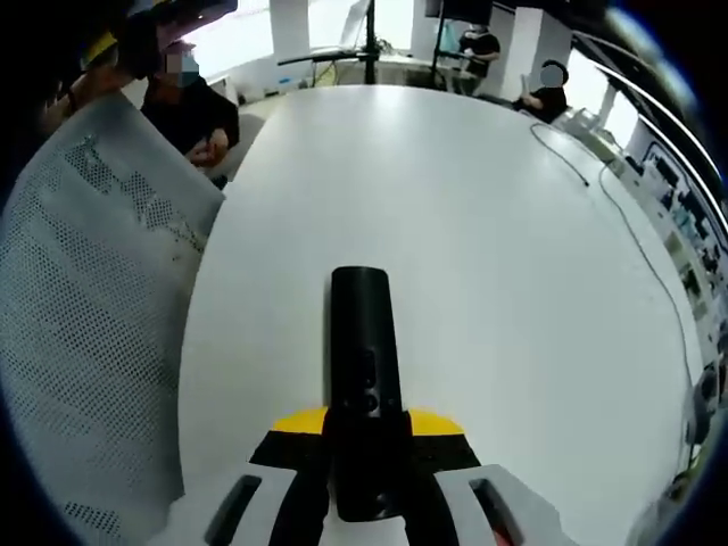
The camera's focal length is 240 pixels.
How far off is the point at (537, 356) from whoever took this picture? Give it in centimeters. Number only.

14.0

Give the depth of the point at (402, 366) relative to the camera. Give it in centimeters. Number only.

14.0

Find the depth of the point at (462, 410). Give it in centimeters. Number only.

12.5

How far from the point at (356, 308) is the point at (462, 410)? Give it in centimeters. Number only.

9.0

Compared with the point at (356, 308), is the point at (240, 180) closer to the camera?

No.

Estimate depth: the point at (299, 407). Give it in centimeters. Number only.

12.6

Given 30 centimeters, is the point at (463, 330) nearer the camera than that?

Yes.

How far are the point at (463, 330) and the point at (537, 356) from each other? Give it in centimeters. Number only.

6.6

